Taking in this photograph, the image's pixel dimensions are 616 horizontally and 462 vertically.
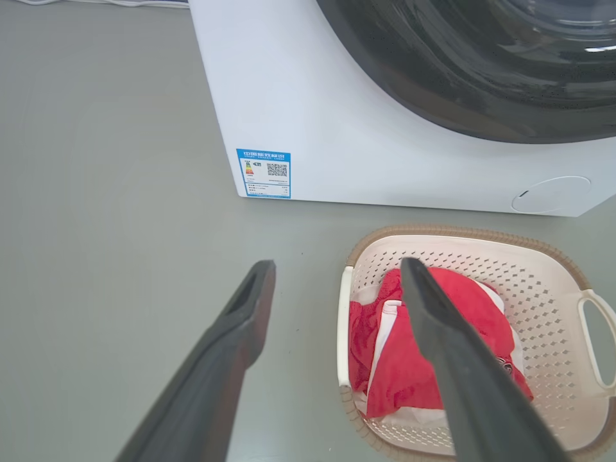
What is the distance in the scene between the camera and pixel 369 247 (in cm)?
33.7

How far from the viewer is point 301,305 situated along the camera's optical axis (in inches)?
17.17

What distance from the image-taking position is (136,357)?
0.41 meters

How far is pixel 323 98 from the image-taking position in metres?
0.30

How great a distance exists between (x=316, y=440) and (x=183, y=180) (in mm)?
413

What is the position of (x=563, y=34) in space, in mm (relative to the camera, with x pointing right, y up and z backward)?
(202, 156, -216)

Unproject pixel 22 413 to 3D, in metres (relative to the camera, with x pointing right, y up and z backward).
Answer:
(-0.327, -0.210, -0.380)

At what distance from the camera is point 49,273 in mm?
451

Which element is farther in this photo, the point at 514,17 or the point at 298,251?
the point at 298,251

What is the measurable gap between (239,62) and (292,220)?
0.25 metres

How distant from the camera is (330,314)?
0.43 m

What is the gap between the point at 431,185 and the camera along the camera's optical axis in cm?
42.6

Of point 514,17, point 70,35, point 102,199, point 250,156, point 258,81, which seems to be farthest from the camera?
point 70,35

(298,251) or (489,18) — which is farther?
(298,251)

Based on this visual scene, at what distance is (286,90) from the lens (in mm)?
300

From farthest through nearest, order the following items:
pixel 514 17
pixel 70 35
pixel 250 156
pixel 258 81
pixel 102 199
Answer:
pixel 70 35, pixel 102 199, pixel 250 156, pixel 258 81, pixel 514 17

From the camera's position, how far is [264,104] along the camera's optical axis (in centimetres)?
31.8

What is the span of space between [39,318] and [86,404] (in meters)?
0.13

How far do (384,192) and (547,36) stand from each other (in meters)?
0.26

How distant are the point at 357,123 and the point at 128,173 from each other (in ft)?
1.27

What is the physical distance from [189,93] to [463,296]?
1.907ft

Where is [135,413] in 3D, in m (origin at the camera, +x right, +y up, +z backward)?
(-0.199, -0.211, -0.382)
